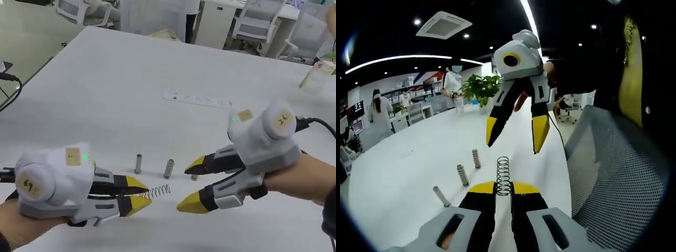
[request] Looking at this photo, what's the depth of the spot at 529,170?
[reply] Approx. 10.4 inches.
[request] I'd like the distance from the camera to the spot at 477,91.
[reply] Approx. 31.4 inches.
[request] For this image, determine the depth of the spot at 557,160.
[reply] Approx. 11.3 inches.
